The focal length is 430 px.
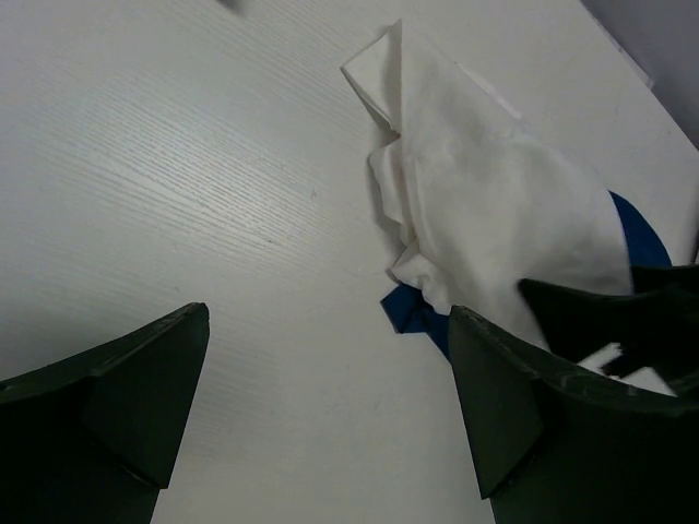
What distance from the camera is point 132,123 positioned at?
271mm

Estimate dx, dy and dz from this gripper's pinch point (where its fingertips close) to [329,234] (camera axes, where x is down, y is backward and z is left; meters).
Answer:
(-0.042, -0.193, 0.004)

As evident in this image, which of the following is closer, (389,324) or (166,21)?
(166,21)

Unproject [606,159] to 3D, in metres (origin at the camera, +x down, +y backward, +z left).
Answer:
(-0.130, -0.520, -0.325)

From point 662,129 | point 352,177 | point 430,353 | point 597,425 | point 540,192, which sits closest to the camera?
point 597,425

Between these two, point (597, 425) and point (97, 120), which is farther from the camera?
point (97, 120)

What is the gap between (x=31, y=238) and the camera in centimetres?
24.9

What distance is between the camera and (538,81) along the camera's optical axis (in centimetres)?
45.3

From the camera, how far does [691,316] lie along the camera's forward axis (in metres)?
0.258

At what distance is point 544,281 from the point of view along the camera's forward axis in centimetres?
33.4

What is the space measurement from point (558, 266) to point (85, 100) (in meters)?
0.348

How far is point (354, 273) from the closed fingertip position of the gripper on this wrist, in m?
0.207

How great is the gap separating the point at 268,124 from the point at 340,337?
0.575 feet

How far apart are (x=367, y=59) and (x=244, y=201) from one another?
155 millimetres

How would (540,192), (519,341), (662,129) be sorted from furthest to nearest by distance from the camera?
(662,129), (540,192), (519,341)

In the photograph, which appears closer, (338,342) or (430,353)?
(338,342)

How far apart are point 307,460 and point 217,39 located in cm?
32.2

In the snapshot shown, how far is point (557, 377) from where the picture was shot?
3.29 inches

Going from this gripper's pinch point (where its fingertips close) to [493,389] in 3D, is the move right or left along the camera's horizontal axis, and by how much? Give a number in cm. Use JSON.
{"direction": "right", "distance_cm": 4.2}

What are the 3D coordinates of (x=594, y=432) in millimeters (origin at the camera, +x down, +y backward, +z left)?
(24, -62, -37)

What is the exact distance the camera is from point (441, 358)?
0.407 metres

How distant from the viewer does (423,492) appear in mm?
406

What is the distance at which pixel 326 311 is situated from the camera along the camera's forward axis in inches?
13.60

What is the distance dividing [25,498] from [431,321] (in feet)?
1.156

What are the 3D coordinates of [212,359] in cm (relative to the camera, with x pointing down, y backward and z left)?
(6.7, -30.4, 9.2)

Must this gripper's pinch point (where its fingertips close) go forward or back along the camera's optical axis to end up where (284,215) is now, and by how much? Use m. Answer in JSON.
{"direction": "forward", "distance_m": 0.174}

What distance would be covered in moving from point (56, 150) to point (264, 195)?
0.430 ft
